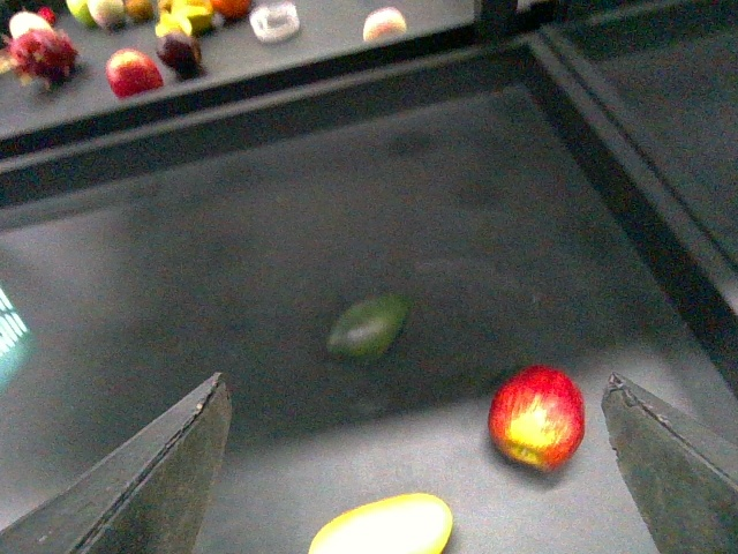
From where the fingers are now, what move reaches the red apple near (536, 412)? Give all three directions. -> 127 mm right, then 207 mm down, then 192 mm forward
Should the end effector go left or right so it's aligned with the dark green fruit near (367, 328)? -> Left
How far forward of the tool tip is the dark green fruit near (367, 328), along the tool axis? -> 302 mm
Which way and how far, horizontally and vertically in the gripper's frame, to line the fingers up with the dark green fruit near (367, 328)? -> 11 mm left, then 202 mm down
